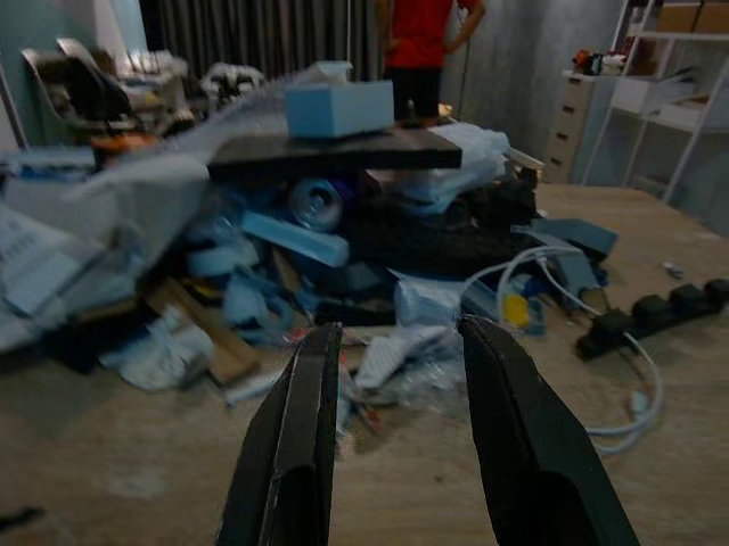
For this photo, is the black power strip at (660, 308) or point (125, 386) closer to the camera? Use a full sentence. From the camera's viewpoint, the closer of the black power strip at (660, 308) and point (125, 386) is point (125, 386).
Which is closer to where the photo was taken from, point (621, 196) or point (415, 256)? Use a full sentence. Comparing point (621, 196) and point (415, 256), the smaller distance from the camera belongs to point (415, 256).
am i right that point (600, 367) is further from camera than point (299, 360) Yes.
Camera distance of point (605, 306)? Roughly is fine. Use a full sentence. The estimated depth of point (605, 306) from the camera is 470 mm.
